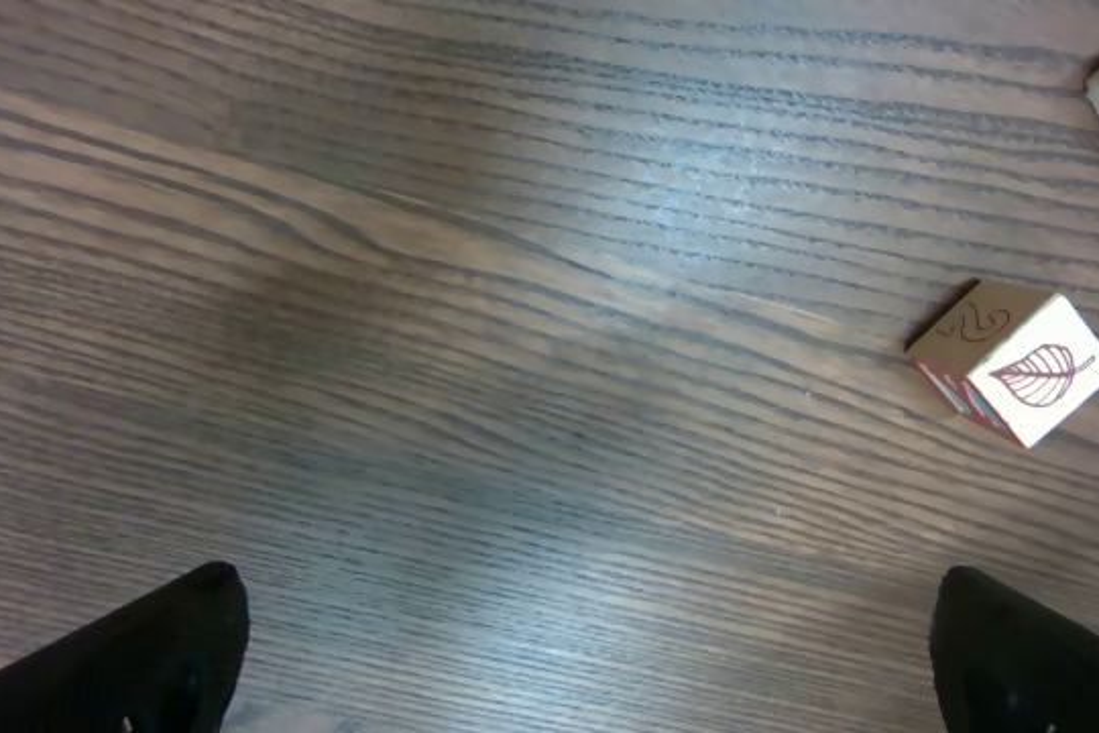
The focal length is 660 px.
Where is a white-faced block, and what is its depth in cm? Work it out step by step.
Pixel: (1014, 359)
Opposite edges: (961, 299), (1065, 414)
Size in pixels = √((1065 - 961)² + (414 - 299)²) = 155 px
Physical size ≈ 3.9 cm
Distance from the camera = focal length × physical size / size in pixels = 660 × 3.9 / 155 = 16.6 cm
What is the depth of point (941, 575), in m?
0.214
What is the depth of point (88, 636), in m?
0.070
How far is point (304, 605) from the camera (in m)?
0.200
